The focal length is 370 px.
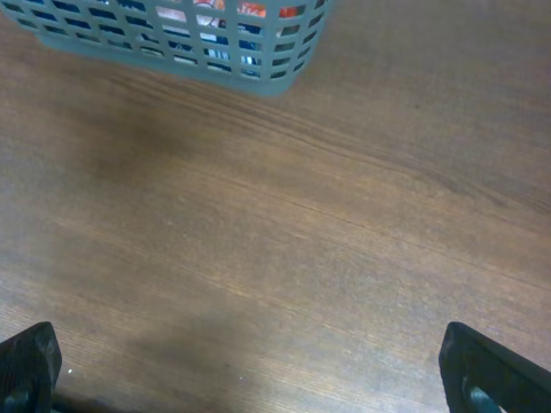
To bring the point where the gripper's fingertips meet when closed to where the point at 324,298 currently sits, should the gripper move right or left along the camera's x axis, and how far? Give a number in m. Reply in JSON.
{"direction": "right", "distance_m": 0.054}

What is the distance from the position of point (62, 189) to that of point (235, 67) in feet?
0.737

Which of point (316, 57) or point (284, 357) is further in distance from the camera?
point (316, 57)

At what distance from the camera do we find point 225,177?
40.1cm

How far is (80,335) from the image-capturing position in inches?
13.39

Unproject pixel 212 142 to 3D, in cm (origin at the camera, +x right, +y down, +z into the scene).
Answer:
(-7.1, -7.1, 41.3)

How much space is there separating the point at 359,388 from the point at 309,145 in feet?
0.824

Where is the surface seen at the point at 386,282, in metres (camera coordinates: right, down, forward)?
(0.110, 0.076, 0.381)

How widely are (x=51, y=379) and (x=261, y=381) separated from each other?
0.283 meters

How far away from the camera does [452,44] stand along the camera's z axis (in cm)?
48.1

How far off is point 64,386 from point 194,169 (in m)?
0.242

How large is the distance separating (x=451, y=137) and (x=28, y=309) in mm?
485

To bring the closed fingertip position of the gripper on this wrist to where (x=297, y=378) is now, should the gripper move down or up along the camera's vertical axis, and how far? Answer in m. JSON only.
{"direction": "down", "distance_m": 0.124}

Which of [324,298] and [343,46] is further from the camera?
[343,46]

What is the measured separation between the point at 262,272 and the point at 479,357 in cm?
29.9

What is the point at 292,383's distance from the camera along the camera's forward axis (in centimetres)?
34.4

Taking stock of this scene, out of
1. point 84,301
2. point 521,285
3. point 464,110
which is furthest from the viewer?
point 464,110

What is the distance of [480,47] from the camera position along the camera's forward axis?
483 mm

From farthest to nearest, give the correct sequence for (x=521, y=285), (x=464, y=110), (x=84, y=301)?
(x=464, y=110) > (x=521, y=285) > (x=84, y=301)

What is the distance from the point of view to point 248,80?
15.88 inches

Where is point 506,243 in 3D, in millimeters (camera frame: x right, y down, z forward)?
(241, 39, 404)

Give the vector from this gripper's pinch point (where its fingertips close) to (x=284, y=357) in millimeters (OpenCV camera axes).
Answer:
(14, 107, 256)

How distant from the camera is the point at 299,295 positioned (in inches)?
14.55

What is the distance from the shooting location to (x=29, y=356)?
7.9 cm

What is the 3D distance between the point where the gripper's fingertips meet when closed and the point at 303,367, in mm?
282

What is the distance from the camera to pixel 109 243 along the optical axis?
369 mm

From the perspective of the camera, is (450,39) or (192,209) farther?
(450,39)
